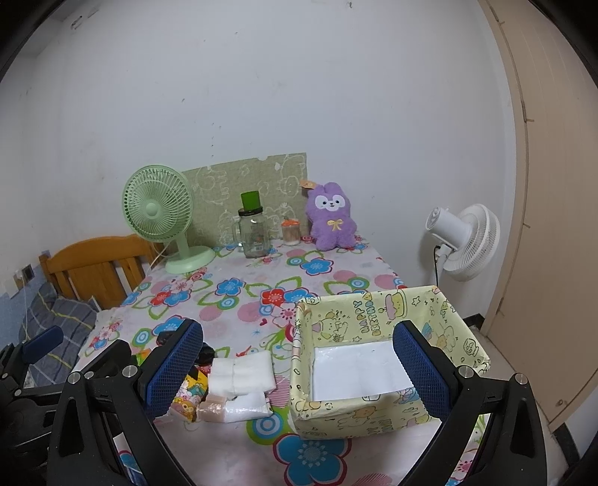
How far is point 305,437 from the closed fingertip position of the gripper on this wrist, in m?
0.167

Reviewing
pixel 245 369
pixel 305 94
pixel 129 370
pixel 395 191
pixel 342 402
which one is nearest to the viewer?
pixel 129 370

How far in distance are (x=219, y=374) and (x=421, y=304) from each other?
0.965 feet

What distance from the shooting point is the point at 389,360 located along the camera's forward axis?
0.929ft

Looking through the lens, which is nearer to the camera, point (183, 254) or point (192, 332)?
point (192, 332)

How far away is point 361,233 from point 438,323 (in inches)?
23.23

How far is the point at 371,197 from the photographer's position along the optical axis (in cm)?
76.5

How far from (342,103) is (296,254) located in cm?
51.9

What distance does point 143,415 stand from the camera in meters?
0.044

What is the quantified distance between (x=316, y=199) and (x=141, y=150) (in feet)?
2.151

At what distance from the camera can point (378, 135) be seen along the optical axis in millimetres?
676

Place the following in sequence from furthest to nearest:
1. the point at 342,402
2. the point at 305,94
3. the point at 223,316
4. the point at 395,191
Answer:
1. the point at 395,191
2. the point at 305,94
3. the point at 223,316
4. the point at 342,402

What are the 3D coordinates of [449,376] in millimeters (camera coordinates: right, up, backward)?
(55, -43, -61)

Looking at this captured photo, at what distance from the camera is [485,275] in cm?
95.1

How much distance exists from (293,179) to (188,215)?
355mm

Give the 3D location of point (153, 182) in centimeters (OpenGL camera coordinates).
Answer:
(-36.2, 18.6, -47.8)

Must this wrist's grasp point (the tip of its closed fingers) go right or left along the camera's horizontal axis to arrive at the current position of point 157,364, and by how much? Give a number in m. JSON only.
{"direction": "left", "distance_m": 0.054}

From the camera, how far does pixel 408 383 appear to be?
240 mm

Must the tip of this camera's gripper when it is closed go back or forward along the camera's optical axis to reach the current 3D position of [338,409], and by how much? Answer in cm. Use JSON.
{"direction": "forward", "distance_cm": 2.0}

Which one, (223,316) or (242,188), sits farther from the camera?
(242,188)

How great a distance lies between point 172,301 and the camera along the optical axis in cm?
49.0

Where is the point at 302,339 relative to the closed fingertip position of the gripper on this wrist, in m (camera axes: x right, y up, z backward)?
(0.004, -0.053, -0.109)

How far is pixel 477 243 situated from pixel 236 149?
0.834 metres

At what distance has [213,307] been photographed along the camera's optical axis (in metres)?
0.462

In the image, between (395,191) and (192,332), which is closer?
(192,332)

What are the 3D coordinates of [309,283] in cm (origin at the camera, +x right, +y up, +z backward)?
(2.6, -6.1, -51.0)

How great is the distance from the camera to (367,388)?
249 mm
